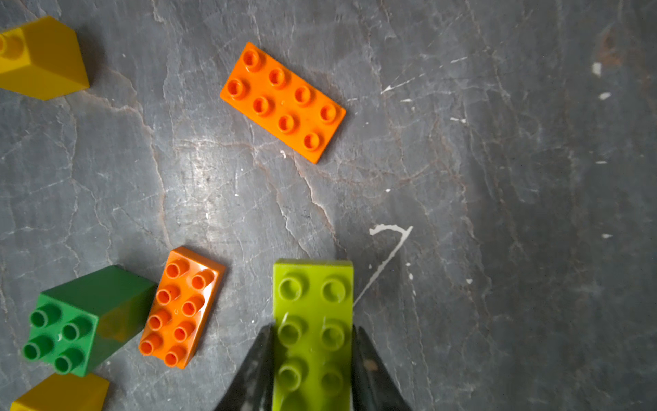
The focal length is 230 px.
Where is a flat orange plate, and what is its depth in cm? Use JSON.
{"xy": [283, 101], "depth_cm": 12.4}
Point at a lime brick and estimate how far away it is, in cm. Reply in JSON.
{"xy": [313, 302], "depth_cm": 8.4}
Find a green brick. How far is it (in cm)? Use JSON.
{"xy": [89, 320], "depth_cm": 11.1}
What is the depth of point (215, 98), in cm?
13.4
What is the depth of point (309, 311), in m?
0.084
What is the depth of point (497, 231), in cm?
13.4
